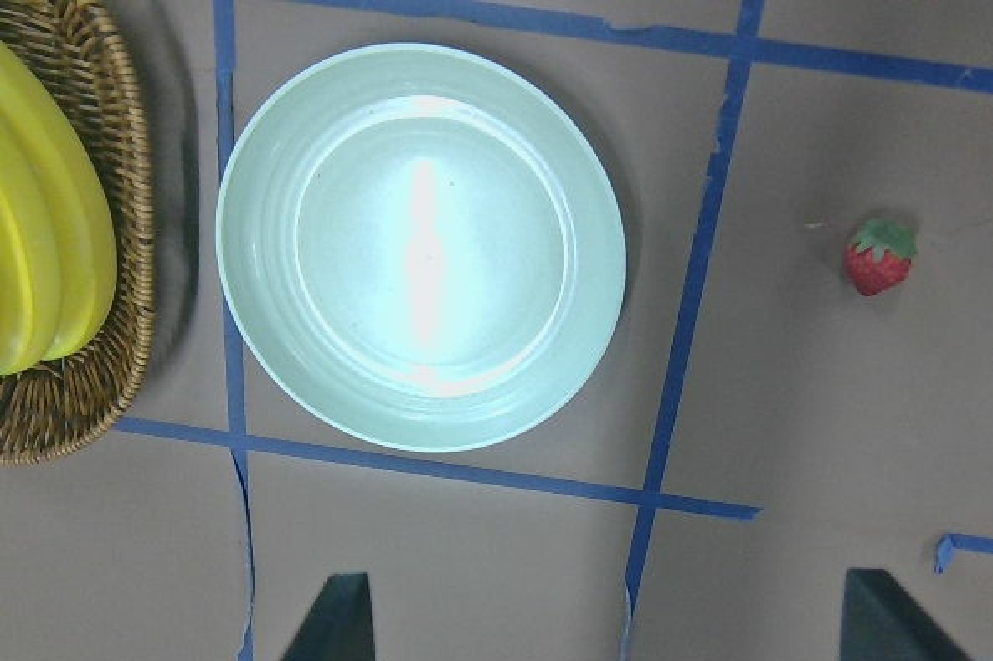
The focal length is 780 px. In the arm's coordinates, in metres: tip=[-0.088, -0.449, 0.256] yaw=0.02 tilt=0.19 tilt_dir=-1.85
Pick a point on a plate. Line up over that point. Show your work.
Plate: pixel (422, 238)
Spot straight below the gripper: (609, 296)
Offset right in the picture ≈ -0.093 m
Offset up in the picture ≈ 0.026 m
Picture right, in the arm's axes = (cos(yaw), sin(yaw)) = (cos(0.02), sin(0.02)) = (1.000, 0.020)
Picture up, in the arm's axes = (-sin(yaw), cos(yaw)) = (-0.020, 1.000)
Move = offset right × picture right + offset up × picture up = -0.093 × (1.000, 0.020) + 0.026 × (-0.020, 1.000) = (-0.094, 0.024) m
Target = tip + move = (-0.088, -0.449) + (-0.094, 0.024) = (-0.182, -0.425) m
Length of the move = √((-0.094)² + 0.024²) = 0.097 m
Already lined up (within 0.02 m)? 0.097 ≥ 0.02, so no
